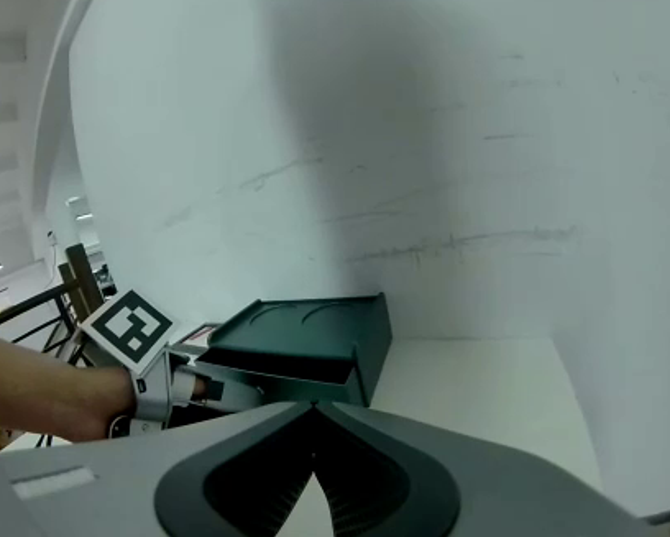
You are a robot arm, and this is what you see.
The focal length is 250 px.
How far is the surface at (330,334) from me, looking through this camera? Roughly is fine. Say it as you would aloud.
two hundred ninety-nine millimetres

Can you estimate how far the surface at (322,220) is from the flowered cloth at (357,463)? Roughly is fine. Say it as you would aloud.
can't see any flowered cloth

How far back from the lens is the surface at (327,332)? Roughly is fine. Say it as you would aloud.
three hundred three millimetres

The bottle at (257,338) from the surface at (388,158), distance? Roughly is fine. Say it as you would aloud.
not in the image

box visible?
yes

